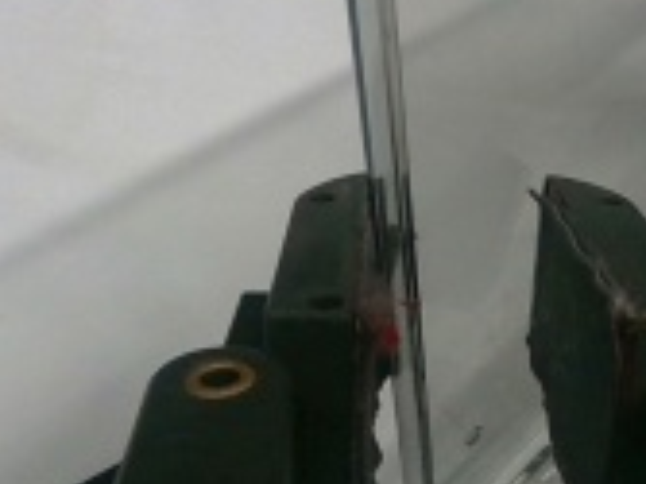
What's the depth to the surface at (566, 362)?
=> about 0.090 m
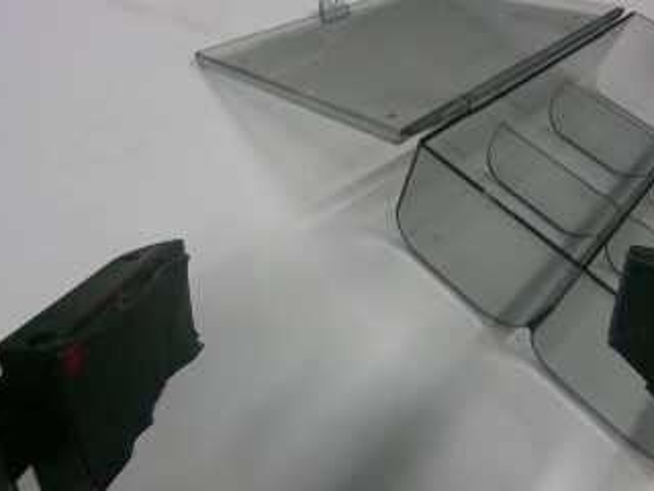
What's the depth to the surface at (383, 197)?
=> about 0.179 m
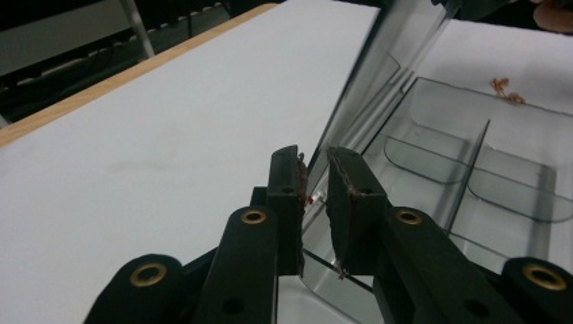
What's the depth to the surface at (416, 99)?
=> about 0.246 m
